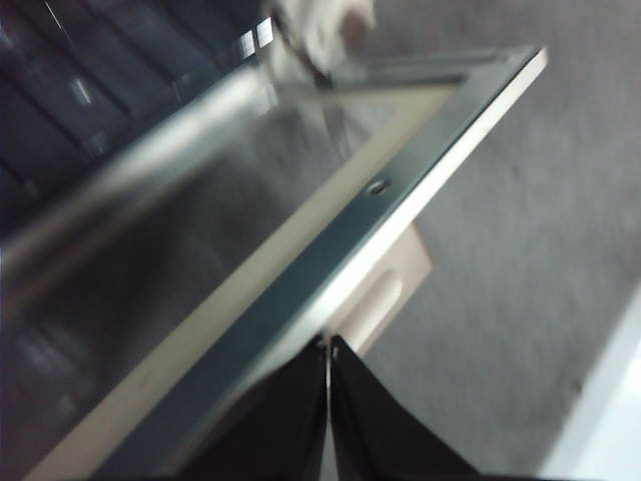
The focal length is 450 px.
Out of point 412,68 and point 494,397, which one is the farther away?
point 494,397
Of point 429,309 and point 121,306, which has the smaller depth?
point 121,306
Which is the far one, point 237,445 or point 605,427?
point 605,427
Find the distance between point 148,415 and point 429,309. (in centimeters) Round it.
~22 centimeters
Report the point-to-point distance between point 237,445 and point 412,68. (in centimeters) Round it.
~17 centimeters
